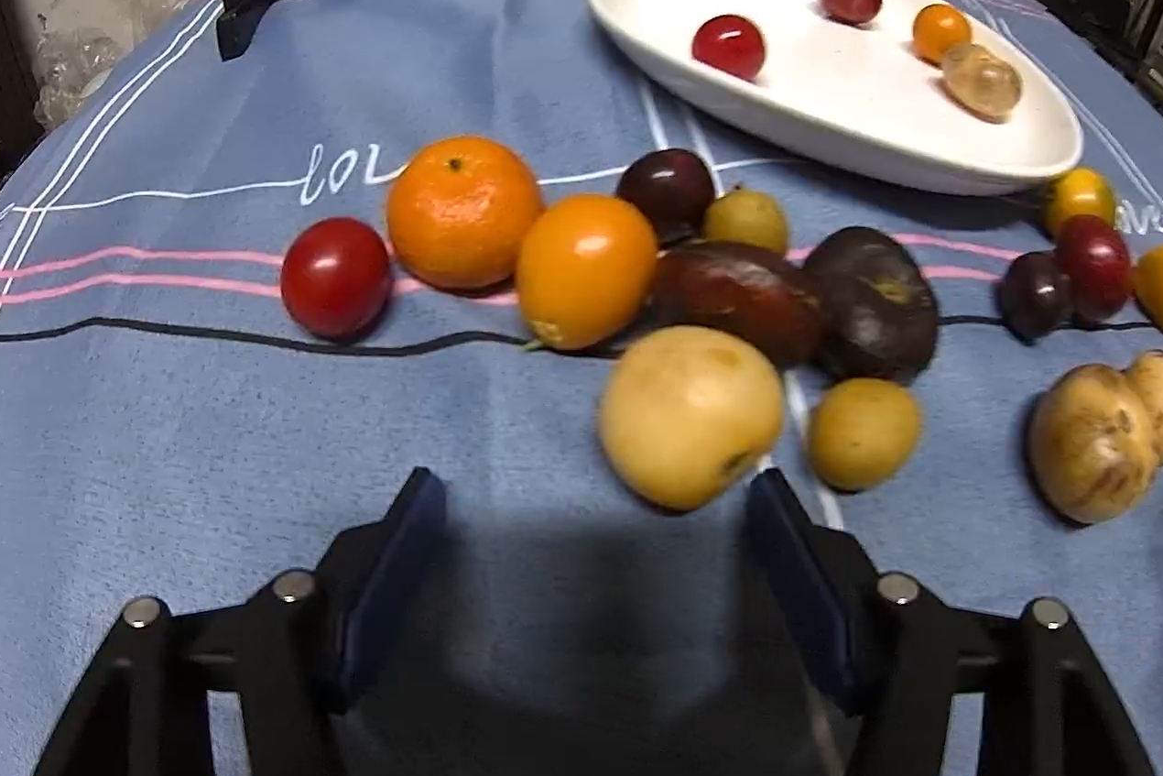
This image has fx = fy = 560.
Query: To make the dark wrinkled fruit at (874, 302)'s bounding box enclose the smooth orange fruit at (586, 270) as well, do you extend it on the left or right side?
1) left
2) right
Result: 1) left
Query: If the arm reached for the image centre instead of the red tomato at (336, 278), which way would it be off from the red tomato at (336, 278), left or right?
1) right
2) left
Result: 1) right
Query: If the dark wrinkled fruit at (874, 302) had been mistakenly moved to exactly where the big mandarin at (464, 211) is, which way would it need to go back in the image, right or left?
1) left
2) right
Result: 2) right
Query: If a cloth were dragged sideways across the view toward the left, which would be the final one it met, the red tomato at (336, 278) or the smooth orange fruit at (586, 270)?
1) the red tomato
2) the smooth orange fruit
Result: 1) the red tomato
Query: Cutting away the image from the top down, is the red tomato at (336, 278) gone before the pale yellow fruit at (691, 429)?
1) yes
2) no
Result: 1) yes
